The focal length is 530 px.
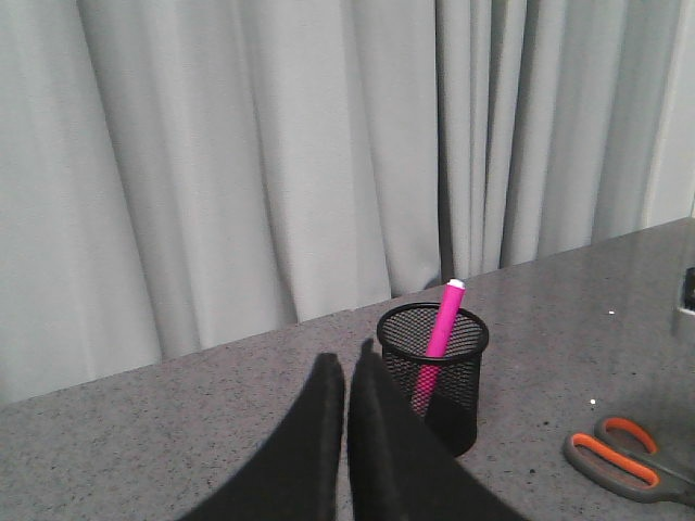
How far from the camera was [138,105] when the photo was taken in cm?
48.8

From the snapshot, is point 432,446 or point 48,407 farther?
point 48,407

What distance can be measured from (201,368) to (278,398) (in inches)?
3.91

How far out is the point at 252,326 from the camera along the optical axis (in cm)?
60.9

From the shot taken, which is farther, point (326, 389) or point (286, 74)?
point (286, 74)

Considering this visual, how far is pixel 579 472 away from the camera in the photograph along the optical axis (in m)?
0.41

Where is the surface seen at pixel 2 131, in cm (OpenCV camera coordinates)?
(-27.8, -8.6, 43.5)

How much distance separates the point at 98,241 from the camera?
479 mm

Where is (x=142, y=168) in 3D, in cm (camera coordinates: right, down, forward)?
(-19.5, -6.7, 51.0)

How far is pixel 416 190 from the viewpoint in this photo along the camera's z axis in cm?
68.9

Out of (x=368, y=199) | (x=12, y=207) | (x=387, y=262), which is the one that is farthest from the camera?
(x=387, y=262)

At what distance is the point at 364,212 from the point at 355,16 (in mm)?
212

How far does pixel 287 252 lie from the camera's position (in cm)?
60.9

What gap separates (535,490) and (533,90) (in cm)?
51.1

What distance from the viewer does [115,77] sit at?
0.48 m

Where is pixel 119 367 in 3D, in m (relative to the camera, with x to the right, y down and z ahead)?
(-0.228, 0.129, 0.540)

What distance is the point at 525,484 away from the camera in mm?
403

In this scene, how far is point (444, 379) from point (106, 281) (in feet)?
1.04

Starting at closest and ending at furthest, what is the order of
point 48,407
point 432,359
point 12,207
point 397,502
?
point 397,502 < point 432,359 < point 12,207 < point 48,407

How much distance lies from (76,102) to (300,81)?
20.4cm

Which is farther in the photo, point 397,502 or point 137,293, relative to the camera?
point 137,293

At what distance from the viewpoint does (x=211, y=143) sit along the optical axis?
0.51 m

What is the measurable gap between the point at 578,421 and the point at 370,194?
1.026 feet
